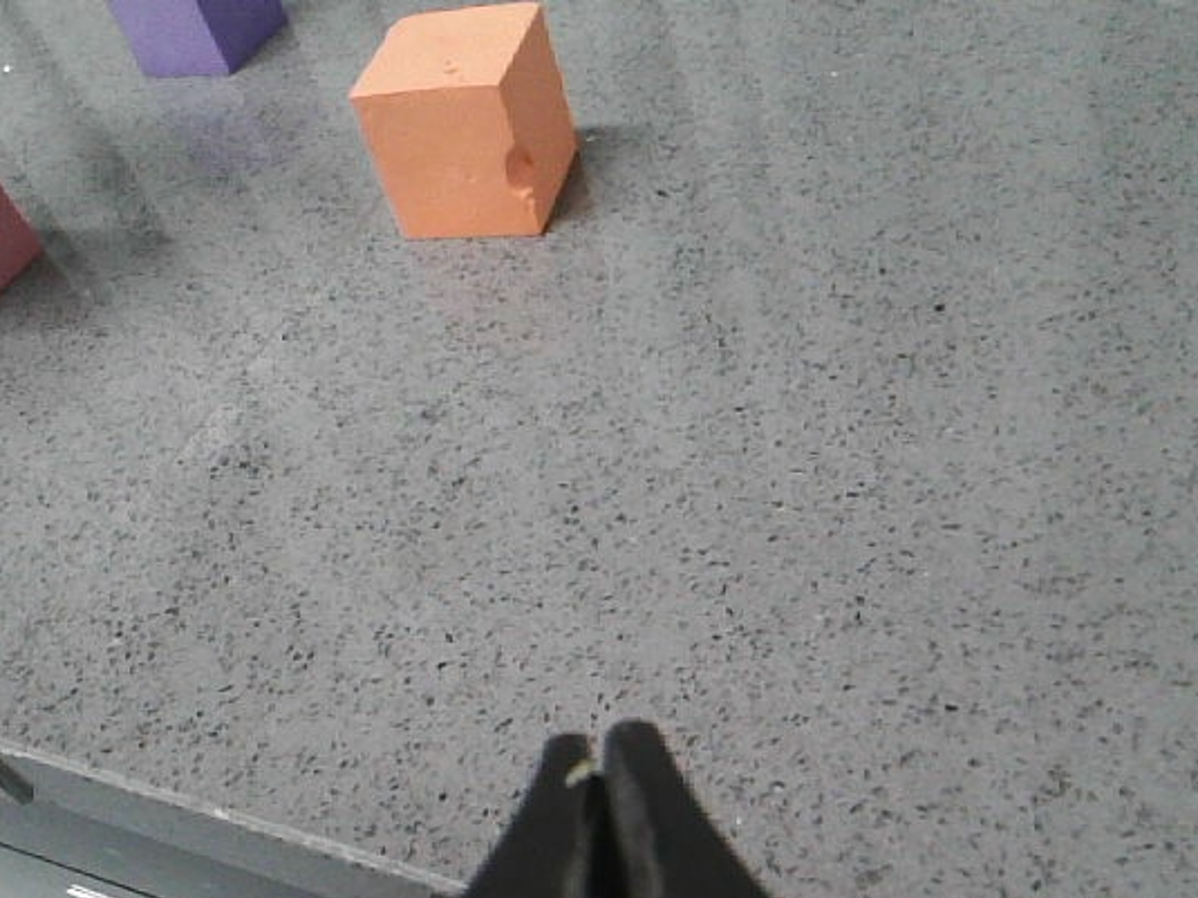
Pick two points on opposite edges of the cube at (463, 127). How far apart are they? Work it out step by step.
Physical size ≈ 7.9 cm
Edge pixels: (371, 152), (564, 101)
Size in pixels = sqrt((564 - 371)^2 + (152 - 101)^2) = 200 px
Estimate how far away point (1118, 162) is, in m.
0.380
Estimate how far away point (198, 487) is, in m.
0.370
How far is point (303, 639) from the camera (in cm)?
31.6
